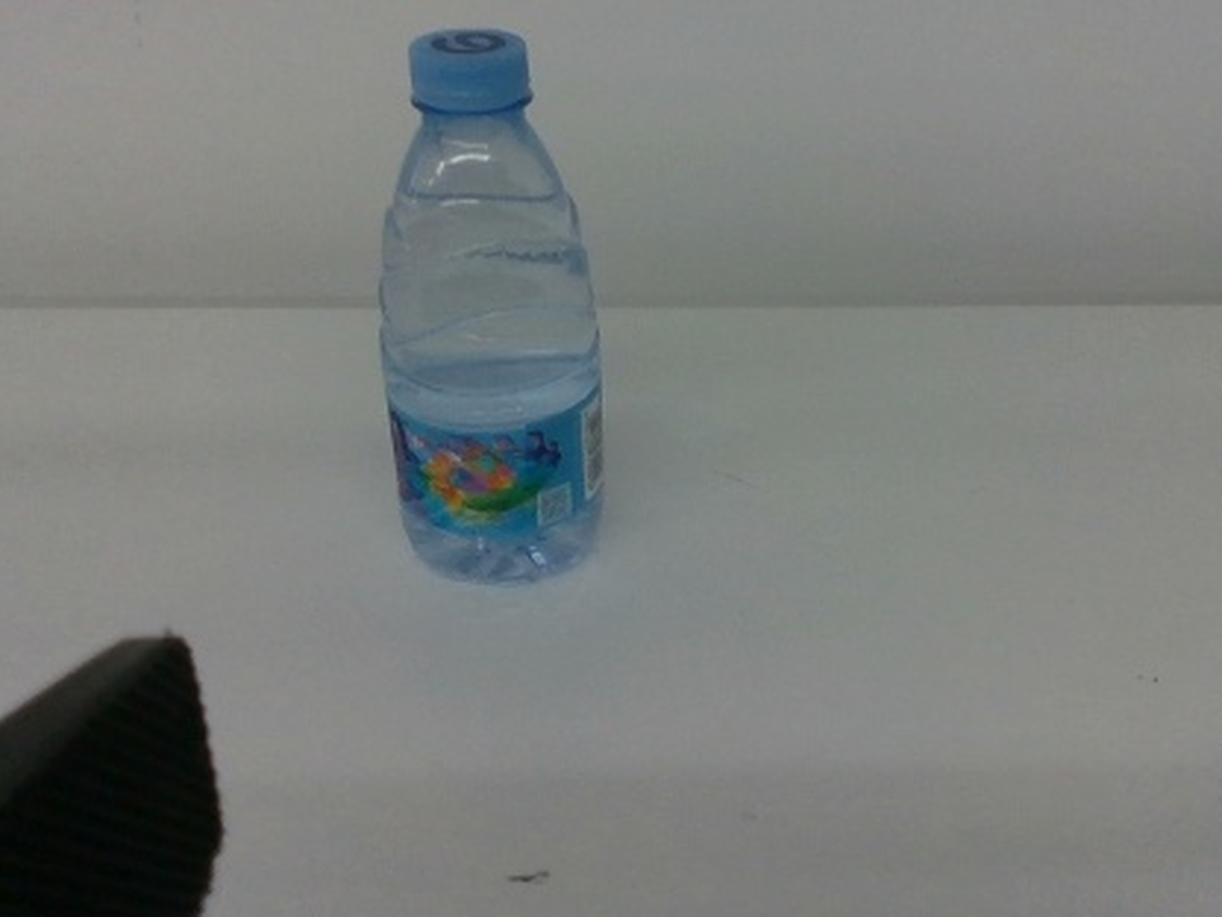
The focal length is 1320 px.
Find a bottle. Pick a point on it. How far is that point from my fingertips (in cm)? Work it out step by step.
Where the fingertips would meet: at (739, 752), depth ≈ 11.9 cm
Bottle: at (486, 289), depth ≈ 36.2 cm
Forward = object depth - fingertip depth = 36.2 - 11.9 = 24.3 cm
Right of the fingertips ≈ -5.4 cm
Down from the fingertips ≈ -6.1 cm
Distance = √(forward² + right² + down²) = √(24.3² + (-5.4)² + (-6.1)²) = 25.6 cm
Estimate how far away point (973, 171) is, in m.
0.619
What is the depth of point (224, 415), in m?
0.516
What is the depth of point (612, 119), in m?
0.603
